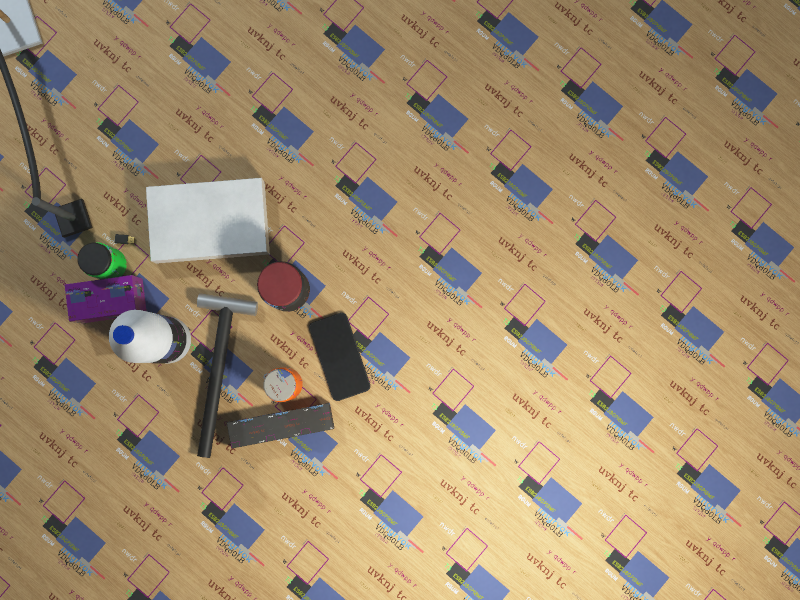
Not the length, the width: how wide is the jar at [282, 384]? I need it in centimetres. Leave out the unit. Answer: 7
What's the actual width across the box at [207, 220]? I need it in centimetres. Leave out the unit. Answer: 14
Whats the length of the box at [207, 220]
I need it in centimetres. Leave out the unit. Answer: 22
